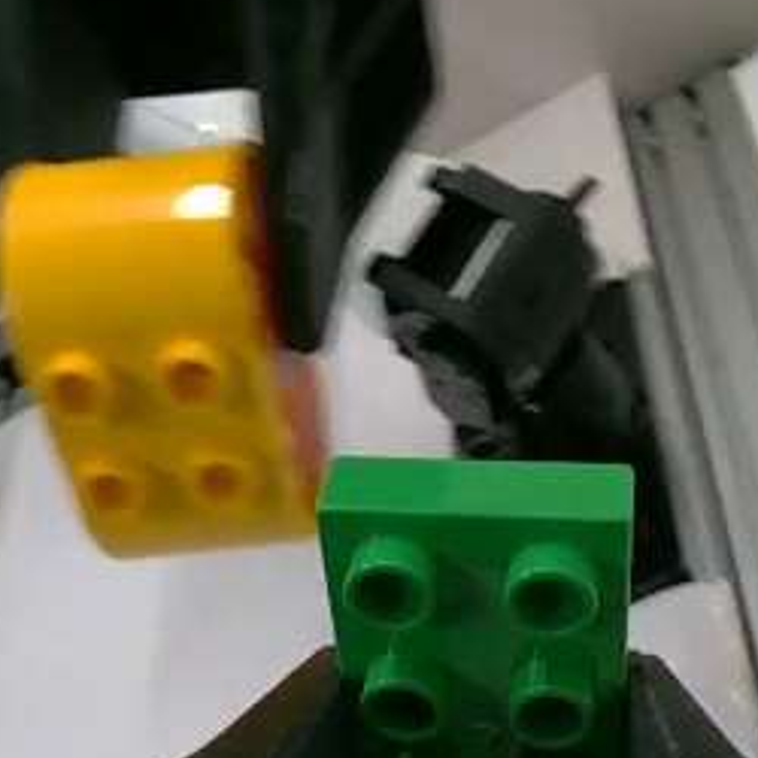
> For a robot that picked up the large yellow lego @ (128, 262), which way would it carry it to reach the green lego @ (480, 577), left or right in the frame?
Right
> With the gripper fingers opening to 5 centimetres, is the large yellow lego @ (128, 262) too wide to fit between them?
No
> Vertically in the image, from the green lego @ (480, 577) to the large yellow lego @ (128, 262): up or down?
Up
